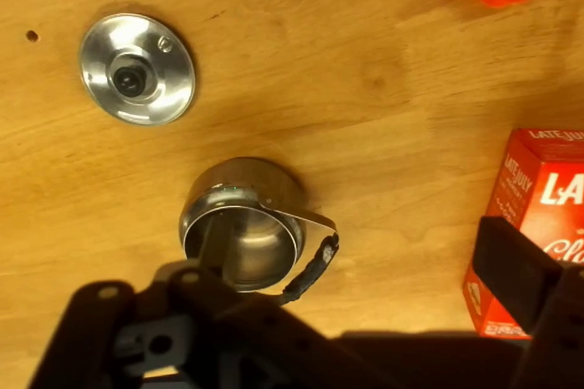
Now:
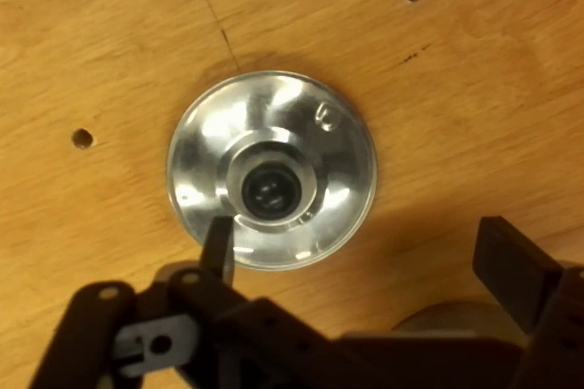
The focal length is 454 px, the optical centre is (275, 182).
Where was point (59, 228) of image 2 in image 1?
[20, 86]
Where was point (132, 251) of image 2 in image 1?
[62, 104]
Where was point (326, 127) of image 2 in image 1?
[164, 50]
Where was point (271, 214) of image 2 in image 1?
[130, 94]
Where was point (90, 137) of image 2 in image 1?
[36, 35]
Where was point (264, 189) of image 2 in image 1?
[125, 79]
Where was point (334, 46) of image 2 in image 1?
[172, 4]
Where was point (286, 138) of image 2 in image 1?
[141, 53]
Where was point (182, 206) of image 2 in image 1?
[87, 83]
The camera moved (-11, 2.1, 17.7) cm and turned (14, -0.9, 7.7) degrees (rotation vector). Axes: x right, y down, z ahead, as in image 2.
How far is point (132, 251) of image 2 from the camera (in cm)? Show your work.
Match in image 1: (62, 104)
Lens distortion: small
Without the rotation = (62, 104) rotated by (-14, 0.9, -7.7) degrees = (71, 244)
Disparity in x = 71 − 132 = -61 px
Pixels from centre = 71 − 275 = -204 px
Depth = (focal length × move right − pixels from centre × move ahead) / disparity = (454 × (-11) − (-204) × 17.7) / (-61) = (-4994 − (-3610.8)) / (-61) = -1383.2 / (-61) = 22.7 cm
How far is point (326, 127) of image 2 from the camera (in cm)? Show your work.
Match in image 1: (164, 50)
Lens distortion: small
Without the rotation = (164, 50) rotated by (-14, 0.9, -7.7) degrees = (167, 179)
Disparity in x = 167 − 326 = -159 px
Pixels from centre = 167 − 275 = -108 px
Depth = (focal length × move right − pixels from centre × move ahead) / disparity = (454 × (-11) − (-108) × 17.7) / (-159) = (-4994 − (-1911.6)) / (-159) = -3082.4 / (-159) = 19.4 cm
